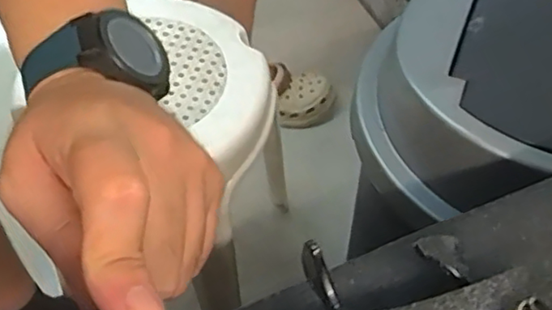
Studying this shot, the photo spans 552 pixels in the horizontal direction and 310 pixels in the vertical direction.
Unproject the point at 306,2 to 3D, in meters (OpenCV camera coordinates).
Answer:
(0.084, -0.418, 1.695)

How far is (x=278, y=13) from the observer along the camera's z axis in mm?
1755

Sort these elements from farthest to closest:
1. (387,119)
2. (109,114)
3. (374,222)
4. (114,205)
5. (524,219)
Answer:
(374,222), (387,119), (524,219), (109,114), (114,205)

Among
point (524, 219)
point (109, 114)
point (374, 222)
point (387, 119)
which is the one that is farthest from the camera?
point (374, 222)

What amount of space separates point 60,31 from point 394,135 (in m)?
0.395

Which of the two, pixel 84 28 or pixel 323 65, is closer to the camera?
pixel 84 28

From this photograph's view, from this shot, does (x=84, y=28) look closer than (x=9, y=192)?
No

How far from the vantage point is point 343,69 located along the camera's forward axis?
1601mm

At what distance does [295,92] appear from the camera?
4.210 ft

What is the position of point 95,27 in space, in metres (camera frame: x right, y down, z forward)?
(-0.088, -0.062, 0.297)

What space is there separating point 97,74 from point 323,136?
110.4 centimetres

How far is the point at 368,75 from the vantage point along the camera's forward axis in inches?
25.85

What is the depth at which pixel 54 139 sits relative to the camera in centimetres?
22.9

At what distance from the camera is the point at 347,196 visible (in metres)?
1.349

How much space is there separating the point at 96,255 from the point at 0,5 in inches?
7.83

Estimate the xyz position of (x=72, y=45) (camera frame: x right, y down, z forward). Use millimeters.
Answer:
(-99, -53, 297)

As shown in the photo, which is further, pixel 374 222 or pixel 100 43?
pixel 374 222

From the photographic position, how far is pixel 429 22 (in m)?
0.632

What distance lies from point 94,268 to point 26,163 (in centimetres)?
7.2

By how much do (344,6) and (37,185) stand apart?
1460 millimetres

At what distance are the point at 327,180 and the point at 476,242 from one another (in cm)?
109.4

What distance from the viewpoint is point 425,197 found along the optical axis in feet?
1.902

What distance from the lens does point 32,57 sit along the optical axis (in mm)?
310
